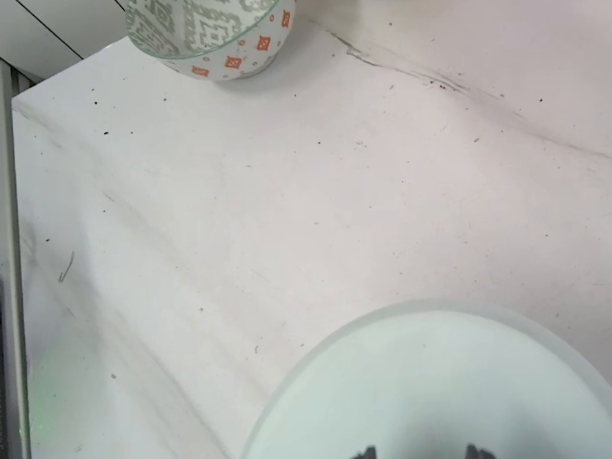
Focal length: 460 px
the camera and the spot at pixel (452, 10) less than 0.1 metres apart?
no
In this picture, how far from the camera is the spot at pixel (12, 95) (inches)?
18.7 inches
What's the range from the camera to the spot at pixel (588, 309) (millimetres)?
205 millimetres
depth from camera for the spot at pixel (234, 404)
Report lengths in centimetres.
26.5 centimetres
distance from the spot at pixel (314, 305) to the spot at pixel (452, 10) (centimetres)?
22.0 centimetres
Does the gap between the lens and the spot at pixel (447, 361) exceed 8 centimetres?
yes
